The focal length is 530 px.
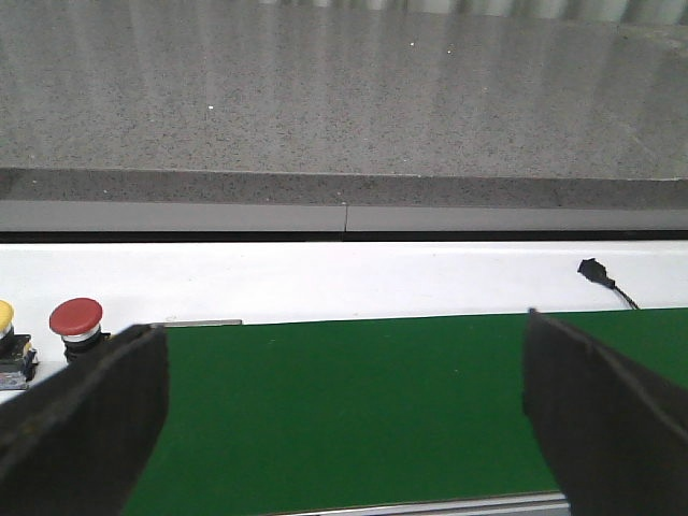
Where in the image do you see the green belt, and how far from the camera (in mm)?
(344, 409), 371 mm

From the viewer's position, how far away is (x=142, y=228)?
1.971ft

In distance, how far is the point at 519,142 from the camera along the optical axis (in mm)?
649

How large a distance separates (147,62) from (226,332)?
507 mm

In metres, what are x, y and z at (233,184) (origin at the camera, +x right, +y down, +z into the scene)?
(-0.118, -0.053, 0.561)

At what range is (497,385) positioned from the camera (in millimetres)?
395

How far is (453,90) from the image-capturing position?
76.6 centimetres

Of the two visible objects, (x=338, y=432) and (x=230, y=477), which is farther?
(x=338, y=432)

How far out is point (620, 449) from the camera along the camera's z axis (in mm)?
80

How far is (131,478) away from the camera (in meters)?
0.09

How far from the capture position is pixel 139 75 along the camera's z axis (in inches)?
28.37

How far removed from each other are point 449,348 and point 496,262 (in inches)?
8.80

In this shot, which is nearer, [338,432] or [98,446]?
[98,446]

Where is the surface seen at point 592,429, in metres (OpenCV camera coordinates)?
(0.041, 0.032, 0.087)

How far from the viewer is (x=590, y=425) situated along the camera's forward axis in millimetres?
88

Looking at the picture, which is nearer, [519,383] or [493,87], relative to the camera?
[519,383]

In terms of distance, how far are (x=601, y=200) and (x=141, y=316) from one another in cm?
51.6

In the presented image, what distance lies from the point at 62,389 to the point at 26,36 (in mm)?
912
